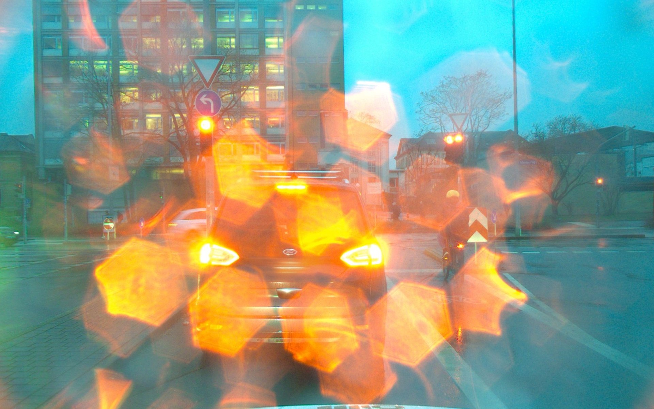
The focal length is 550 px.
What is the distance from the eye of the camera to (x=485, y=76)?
1522cm

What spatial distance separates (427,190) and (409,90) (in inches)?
159

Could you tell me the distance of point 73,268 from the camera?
27.5 meters

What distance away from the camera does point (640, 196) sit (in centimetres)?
5520

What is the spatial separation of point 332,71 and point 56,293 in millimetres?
20811

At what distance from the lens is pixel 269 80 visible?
503 inches

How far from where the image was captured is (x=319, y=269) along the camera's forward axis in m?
4.69

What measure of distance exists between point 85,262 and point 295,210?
26.2 metres

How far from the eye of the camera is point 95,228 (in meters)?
28.1

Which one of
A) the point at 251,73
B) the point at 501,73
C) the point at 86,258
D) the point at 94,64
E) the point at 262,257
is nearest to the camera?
the point at 262,257

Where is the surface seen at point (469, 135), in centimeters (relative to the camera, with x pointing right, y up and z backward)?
(310, 142, -1243)

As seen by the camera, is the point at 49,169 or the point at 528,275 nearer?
the point at 528,275

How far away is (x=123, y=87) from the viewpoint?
12.0m

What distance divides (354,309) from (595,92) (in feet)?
30.9

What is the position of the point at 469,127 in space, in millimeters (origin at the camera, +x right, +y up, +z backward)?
(3099, 1592, -12440)

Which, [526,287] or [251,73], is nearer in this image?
[526,287]

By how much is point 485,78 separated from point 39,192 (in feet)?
206

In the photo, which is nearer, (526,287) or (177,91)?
(526,287)

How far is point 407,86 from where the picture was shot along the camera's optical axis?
15592mm

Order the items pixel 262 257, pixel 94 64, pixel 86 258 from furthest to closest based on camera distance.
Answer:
1. pixel 86 258
2. pixel 94 64
3. pixel 262 257

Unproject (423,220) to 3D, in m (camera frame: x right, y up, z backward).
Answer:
(2.10, -0.43, -12.71)

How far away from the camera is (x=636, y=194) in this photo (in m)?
55.1

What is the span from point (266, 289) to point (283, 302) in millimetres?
183
